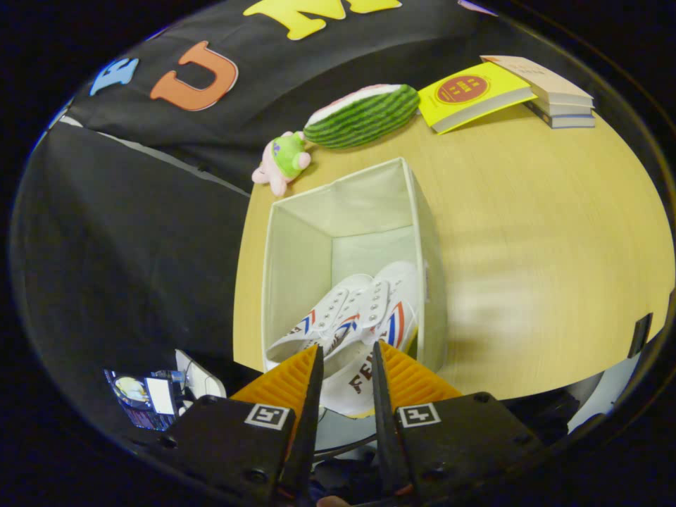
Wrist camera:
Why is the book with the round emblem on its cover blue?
It isn't blue; the book with the round emblem has a yellow cover.
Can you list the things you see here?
Shoes, a fabric bin, books, a watermelon-like item, a plush toy, letters, a table, gripper jaws
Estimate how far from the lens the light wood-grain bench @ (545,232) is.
It's roughly 0.167m from the lens.
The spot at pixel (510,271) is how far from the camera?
Roughly 0.185m.
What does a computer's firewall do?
Filters network traffic
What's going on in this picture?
A gripper with yellow-orange fingers reaches toward white sneakers in a pale open bin on a wooden table, with books, a plush toy and a watermelon-like object behind it.
